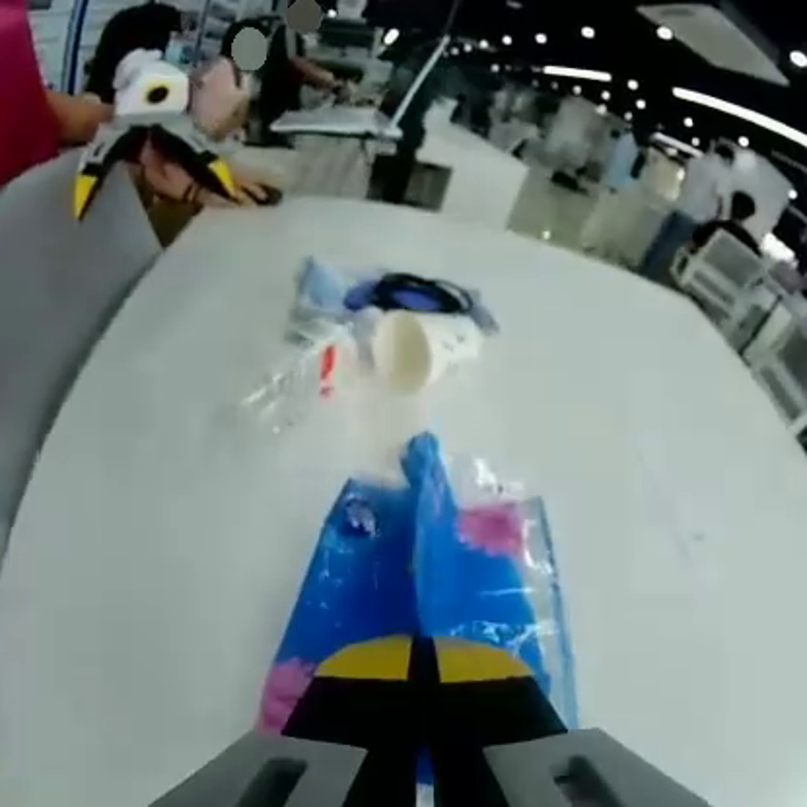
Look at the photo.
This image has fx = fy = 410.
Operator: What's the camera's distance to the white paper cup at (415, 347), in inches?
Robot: approx. 12.8 inches
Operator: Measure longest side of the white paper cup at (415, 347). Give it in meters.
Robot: approx. 0.097 meters
